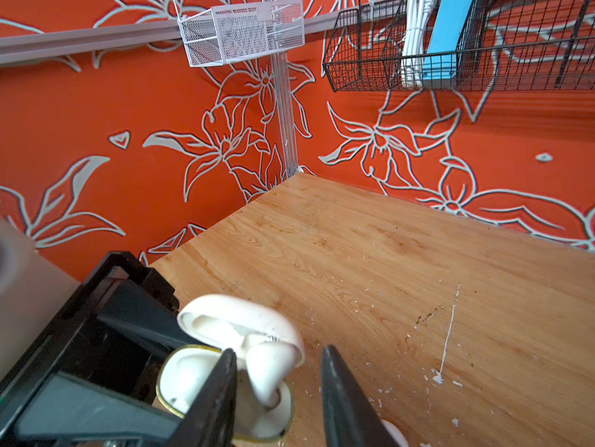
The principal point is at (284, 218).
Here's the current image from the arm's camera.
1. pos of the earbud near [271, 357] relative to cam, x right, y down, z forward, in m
(-0.003, 0.047, 0.088)
